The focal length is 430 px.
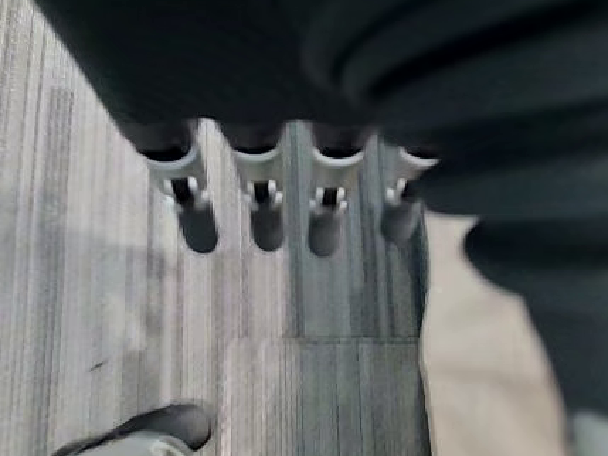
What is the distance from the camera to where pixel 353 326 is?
582 millimetres

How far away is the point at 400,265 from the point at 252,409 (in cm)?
29.1

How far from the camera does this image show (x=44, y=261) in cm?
49.9

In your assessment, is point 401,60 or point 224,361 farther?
point 224,361

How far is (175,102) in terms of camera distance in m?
0.084

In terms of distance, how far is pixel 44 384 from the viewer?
462 mm

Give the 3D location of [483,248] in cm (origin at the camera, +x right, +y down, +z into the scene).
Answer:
(3.0, 0.4, 7.2)

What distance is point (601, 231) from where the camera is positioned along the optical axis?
0.057 m

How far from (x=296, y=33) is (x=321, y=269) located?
53.5 centimetres

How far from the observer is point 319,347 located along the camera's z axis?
562 millimetres

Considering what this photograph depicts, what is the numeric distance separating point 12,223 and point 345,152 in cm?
50.8

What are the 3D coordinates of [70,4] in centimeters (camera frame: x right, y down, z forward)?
(-3.4, -3.2, 6.6)

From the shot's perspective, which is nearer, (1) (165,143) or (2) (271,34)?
(2) (271,34)

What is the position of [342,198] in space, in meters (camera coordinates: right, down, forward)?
(0.015, -0.011, 0.169)

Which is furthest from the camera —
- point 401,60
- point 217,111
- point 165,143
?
point 165,143

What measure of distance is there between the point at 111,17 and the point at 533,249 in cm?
7.2

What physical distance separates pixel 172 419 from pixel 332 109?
1.526 feet

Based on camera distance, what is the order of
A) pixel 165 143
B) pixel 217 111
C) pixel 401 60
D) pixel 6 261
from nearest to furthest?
pixel 401 60 → pixel 217 111 → pixel 165 143 → pixel 6 261

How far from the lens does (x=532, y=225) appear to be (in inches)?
2.47

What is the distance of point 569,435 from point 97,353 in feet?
1.701

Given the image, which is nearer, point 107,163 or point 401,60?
point 401,60

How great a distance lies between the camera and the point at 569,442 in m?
0.075

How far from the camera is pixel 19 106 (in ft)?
1.781
